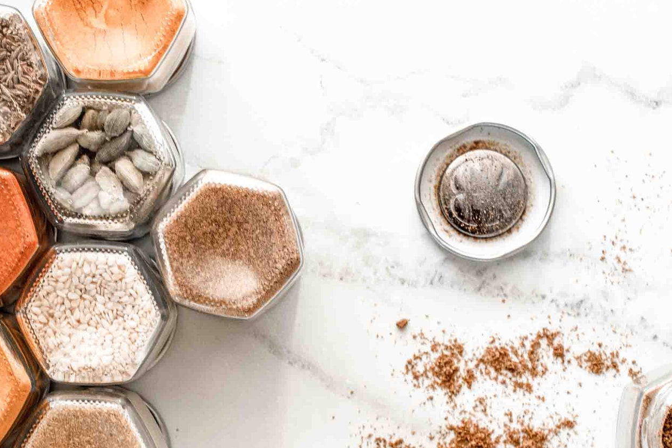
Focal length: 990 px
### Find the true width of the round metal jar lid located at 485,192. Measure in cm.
Somewhere near 4.8 centimeters.

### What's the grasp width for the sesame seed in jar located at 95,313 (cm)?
5.1 centimeters, roughly.

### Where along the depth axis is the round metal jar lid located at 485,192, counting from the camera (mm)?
About 340 millimeters.

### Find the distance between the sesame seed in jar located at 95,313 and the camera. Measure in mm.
Roughly 321 millimeters.

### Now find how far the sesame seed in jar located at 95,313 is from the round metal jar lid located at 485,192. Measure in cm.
About 13.8 centimeters apart.

